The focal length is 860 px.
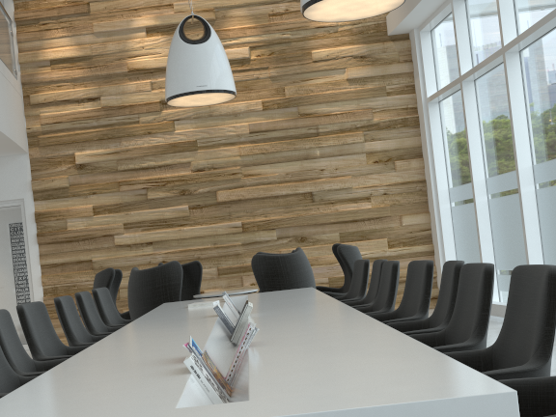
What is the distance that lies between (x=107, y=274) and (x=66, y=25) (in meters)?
5.17

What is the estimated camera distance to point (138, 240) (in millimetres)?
13312

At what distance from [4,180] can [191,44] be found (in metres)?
4.80

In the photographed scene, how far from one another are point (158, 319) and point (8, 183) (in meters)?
8.09

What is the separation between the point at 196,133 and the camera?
1340cm

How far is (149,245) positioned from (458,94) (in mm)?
5182

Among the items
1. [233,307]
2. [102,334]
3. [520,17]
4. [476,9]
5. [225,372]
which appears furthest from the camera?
[476,9]

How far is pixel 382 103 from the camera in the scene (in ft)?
44.0

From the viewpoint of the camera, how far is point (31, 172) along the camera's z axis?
44.0 feet

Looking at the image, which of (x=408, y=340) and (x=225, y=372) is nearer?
(x=408, y=340)

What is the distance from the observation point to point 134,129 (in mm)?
13389

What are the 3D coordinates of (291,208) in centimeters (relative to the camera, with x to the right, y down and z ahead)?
(20, -1, 1336)

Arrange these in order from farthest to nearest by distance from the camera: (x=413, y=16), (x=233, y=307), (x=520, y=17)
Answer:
(x=413, y=16) → (x=520, y=17) → (x=233, y=307)

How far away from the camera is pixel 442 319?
4.98 metres

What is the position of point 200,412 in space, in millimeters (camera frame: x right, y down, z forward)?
(-202, 532, 2207)

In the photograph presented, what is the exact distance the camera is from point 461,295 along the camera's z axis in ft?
14.4

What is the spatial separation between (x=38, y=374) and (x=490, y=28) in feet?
26.5

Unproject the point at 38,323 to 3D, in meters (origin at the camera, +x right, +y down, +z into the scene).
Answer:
(-1.61, 0.77, 5.65)

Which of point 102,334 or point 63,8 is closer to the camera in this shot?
point 102,334

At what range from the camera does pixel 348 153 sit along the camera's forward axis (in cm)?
1341

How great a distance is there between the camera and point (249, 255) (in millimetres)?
13331

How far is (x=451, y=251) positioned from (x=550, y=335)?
9995 millimetres

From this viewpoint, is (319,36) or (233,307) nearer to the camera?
(233,307)
